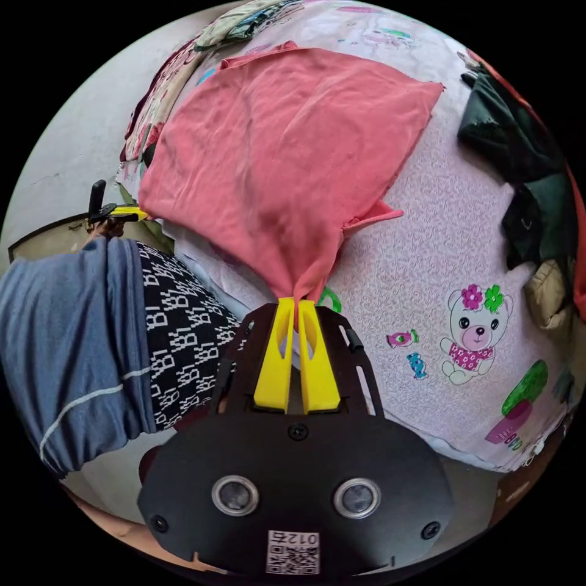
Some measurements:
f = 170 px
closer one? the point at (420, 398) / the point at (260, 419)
Depth-wise, of the point at (420, 398) and the point at (260, 419), the nearer is the point at (260, 419).
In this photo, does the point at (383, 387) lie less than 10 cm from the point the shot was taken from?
No.
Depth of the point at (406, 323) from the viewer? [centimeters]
The point at (406, 323) is at a depth of 21.7 cm.
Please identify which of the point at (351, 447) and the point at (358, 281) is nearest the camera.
In the depth comparison of the point at (351, 447) and the point at (358, 281), the closer one is the point at (351, 447).
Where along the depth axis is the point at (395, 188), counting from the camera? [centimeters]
In camera coordinates, the point at (395, 188) has a depth of 17.9 cm.
